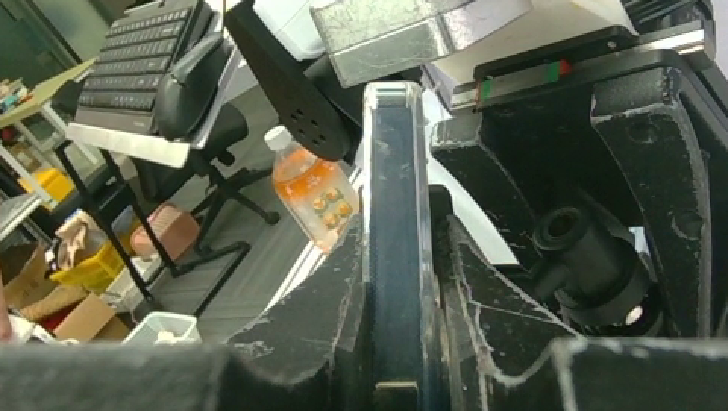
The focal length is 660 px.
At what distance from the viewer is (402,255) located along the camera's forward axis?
4.25 inches

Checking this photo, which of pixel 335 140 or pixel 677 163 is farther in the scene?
pixel 335 140

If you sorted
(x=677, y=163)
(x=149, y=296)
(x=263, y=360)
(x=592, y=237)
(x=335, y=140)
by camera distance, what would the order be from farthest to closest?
1. (x=149, y=296)
2. (x=335, y=140)
3. (x=592, y=237)
4. (x=677, y=163)
5. (x=263, y=360)

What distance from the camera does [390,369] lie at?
0.098 m

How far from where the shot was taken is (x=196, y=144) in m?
0.552

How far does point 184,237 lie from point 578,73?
3114mm

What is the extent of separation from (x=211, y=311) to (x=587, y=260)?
259.1cm

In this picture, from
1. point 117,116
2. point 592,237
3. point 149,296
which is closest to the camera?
point 592,237

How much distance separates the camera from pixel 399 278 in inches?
4.16

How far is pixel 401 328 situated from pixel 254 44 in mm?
349

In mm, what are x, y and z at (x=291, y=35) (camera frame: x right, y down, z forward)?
(-44, -105, 403)

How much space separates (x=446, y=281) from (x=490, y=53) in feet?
0.339

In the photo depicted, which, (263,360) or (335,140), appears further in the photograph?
(335,140)

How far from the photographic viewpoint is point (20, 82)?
4.714m

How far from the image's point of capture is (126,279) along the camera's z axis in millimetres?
3129

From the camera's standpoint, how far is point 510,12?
151mm

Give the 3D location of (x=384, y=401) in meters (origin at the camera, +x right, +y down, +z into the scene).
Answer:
(0.003, 0.028, 0.096)

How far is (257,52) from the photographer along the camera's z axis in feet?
1.386

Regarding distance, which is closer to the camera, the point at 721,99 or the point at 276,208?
the point at 721,99

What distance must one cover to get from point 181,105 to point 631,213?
44.2cm

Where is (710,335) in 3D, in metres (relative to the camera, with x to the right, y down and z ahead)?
(0.103, 0.039, 0.190)

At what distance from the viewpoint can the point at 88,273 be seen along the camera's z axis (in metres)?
3.108

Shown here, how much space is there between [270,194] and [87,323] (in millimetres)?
935
